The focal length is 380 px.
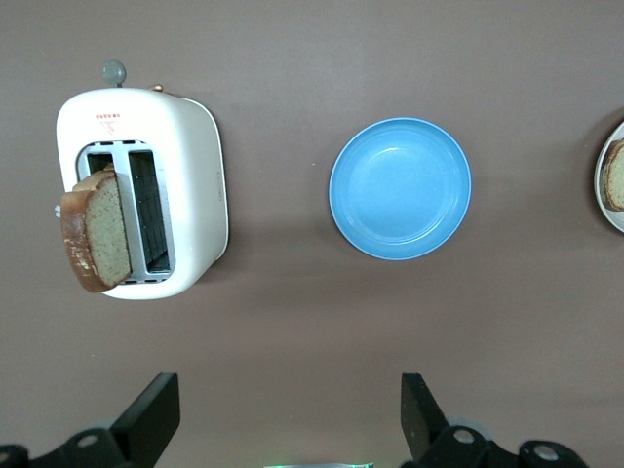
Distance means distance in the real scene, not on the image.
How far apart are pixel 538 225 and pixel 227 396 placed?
0.560 meters

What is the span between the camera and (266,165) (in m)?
0.535

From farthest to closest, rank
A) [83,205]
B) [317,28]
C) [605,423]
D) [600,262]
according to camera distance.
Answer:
[605,423]
[600,262]
[317,28]
[83,205]

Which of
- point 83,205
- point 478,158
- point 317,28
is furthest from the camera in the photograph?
point 478,158

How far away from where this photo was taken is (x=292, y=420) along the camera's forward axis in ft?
2.095

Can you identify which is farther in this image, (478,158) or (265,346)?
(265,346)

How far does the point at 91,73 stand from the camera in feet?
1.648

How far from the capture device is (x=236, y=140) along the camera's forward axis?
52.6cm

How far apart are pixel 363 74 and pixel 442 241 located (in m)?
0.257

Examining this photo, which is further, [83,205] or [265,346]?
[265,346]

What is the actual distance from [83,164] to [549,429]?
2.641ft

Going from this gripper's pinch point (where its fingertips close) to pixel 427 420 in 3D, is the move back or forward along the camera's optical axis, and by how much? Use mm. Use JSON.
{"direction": "back", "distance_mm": 50}

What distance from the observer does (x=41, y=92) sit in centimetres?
50.7

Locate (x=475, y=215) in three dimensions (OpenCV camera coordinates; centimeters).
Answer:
(23.7, -3.3, 55.7)

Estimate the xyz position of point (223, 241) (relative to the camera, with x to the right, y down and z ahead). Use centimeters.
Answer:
(-12.7, 0.4, 52.5)

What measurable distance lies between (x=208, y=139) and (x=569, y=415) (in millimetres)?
733

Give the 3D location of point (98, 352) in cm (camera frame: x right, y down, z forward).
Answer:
(-34.8, 18.4, 60.4)

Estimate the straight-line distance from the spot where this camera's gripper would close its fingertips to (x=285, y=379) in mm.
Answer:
487

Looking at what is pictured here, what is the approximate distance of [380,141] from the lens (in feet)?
1.711

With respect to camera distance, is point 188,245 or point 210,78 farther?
point 210,78

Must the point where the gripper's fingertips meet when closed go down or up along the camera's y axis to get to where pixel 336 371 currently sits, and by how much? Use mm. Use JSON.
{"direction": "down", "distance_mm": 156}

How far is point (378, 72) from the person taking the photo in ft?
1.663

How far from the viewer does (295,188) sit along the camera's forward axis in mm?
544

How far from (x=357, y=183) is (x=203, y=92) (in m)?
0.245

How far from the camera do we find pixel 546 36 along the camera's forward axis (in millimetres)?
498

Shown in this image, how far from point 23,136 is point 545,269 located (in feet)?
2.576

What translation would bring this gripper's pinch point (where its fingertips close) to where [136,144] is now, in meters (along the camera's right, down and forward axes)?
(-0.167, -0.155, 0.210)
